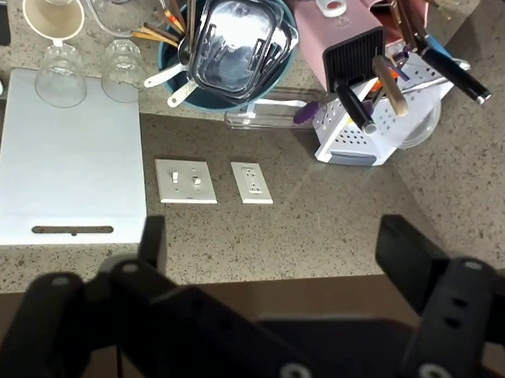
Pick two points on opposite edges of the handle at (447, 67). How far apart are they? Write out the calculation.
Physical size: about 13.0 cm
Edge pixels: (424, 49), (486, 99)
Size in pixels = sqrt((486 - 424)^2 + (99 - 49)^2) = 80 px
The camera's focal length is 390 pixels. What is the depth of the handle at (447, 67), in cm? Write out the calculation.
Depth = focal length * physical size / size in pixels = 390 * 13.0 / 80 = 63.4 cm
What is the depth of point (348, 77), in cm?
65.8
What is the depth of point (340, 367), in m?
0.08
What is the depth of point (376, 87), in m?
0.91
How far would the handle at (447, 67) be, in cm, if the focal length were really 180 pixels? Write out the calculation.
Depth = focal length * physical size / size in pixels = 180 * 13.0 / 80 = 29.2 cm
